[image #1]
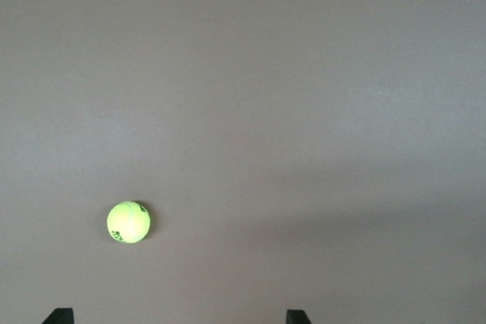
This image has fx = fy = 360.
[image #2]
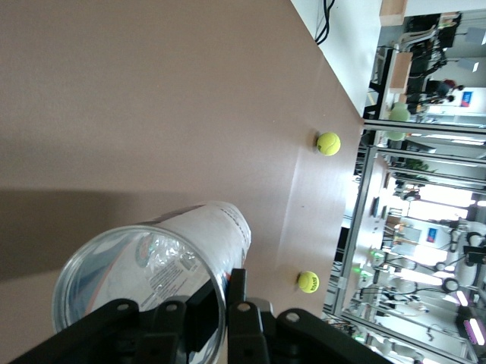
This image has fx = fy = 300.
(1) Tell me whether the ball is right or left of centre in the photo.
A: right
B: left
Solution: A
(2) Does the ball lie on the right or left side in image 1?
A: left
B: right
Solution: A
